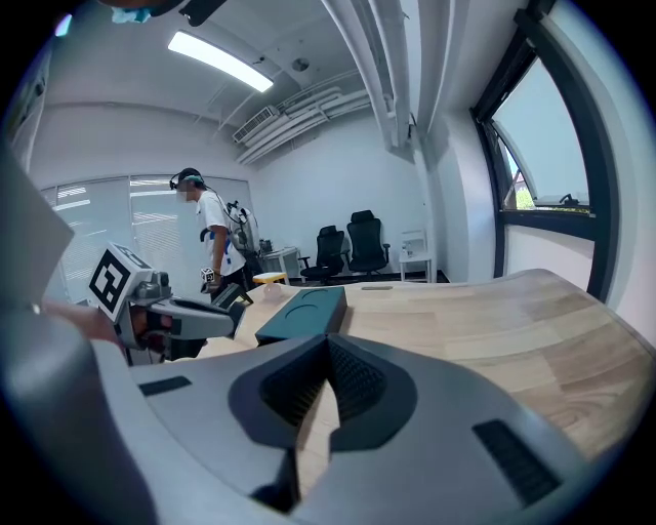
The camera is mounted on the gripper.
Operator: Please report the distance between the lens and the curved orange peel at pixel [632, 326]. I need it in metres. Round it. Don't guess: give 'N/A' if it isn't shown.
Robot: N/A
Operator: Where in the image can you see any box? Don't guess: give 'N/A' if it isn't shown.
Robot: [304, 312]
